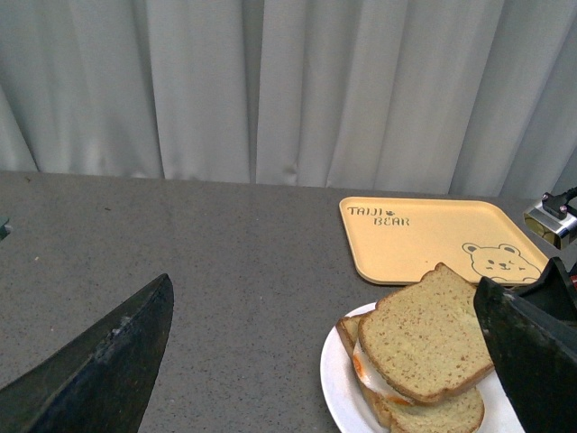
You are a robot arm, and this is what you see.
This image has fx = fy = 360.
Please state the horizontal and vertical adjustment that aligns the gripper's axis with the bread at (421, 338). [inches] right 4.7 in, then down 7.9 in
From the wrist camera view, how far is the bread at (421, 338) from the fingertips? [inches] 11.2 in
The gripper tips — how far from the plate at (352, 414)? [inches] 10.8 in
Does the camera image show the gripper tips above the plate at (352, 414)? yes
